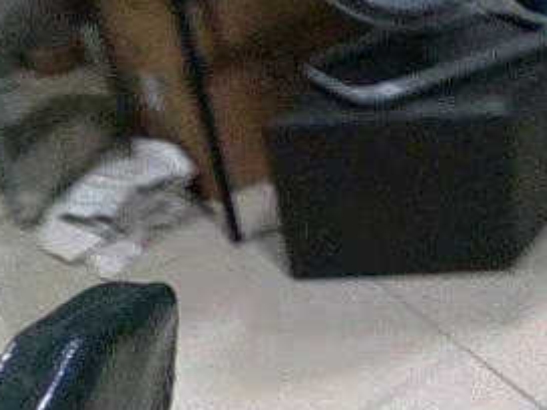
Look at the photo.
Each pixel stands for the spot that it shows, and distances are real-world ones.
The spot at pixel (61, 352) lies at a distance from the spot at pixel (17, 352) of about 7 millimetres.
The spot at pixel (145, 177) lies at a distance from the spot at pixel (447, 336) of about 622 millimetres.
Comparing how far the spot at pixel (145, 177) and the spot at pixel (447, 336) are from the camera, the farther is the spot at pixel (145, 177).
